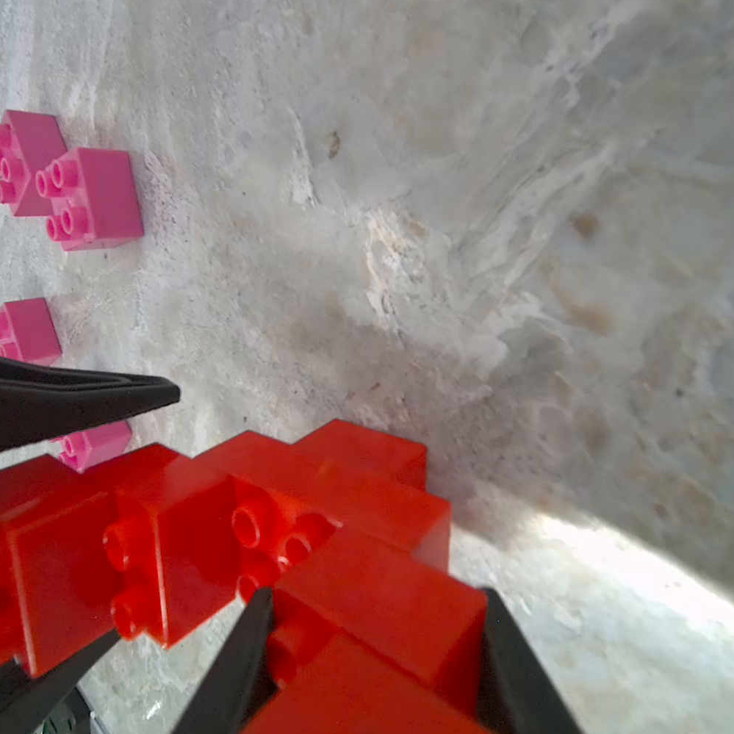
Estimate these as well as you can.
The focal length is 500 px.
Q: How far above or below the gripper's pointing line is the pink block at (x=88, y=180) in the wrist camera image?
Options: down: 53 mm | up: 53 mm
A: up: 53 mm
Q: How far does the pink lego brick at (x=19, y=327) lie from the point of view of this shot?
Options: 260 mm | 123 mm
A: 260 mm
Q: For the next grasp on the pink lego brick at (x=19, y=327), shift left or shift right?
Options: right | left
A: left
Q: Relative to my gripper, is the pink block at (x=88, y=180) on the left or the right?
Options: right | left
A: left
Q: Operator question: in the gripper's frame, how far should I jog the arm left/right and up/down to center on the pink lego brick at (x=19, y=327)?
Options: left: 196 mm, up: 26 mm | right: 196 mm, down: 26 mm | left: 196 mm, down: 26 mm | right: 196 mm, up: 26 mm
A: left: 196 mm, down: 26 mm
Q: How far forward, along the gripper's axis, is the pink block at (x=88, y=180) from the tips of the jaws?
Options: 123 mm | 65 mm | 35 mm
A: 123 mm
